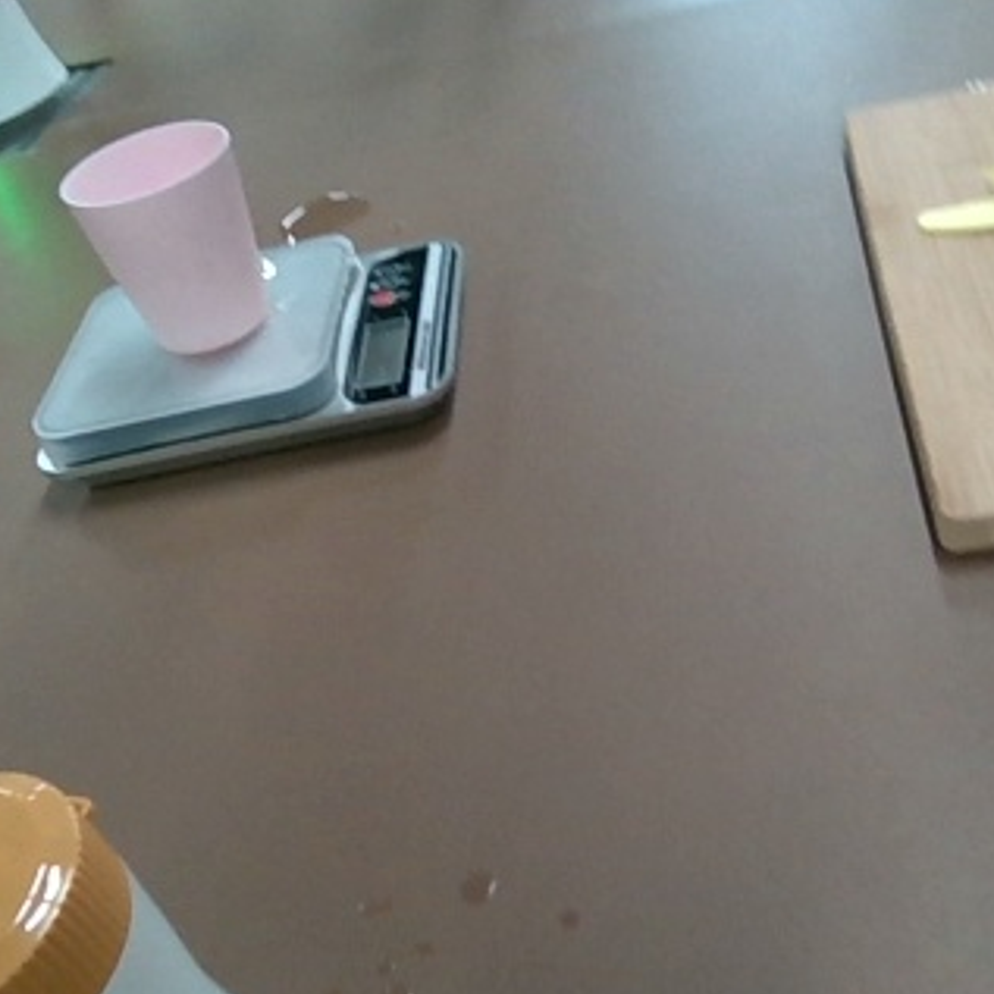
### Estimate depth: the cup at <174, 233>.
Around 51.3 centimeters.

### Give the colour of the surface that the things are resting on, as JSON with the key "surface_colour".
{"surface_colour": "brown"}

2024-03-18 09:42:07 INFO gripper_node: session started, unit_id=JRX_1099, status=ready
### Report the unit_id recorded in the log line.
JRX_1099

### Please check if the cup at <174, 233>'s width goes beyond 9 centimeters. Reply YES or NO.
NO.

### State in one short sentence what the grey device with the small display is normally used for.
It is normally used for weighing things.

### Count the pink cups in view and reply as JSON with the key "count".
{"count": 1}

